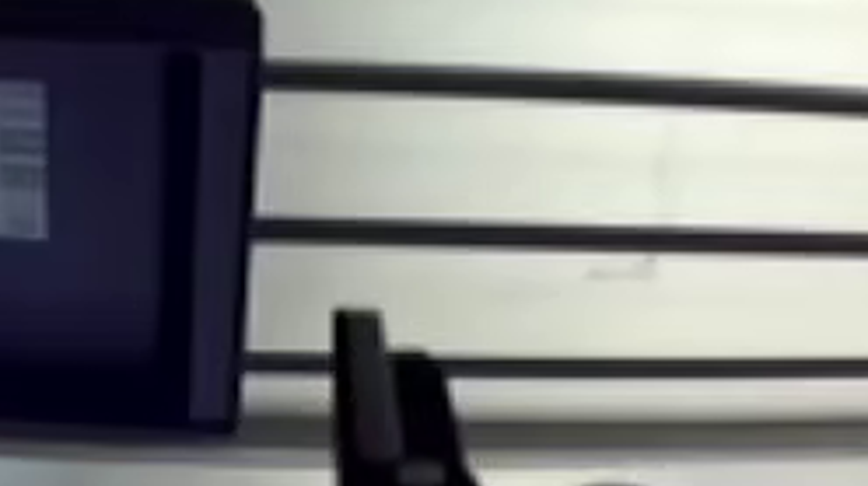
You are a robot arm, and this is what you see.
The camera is 0.316 metres above the table.
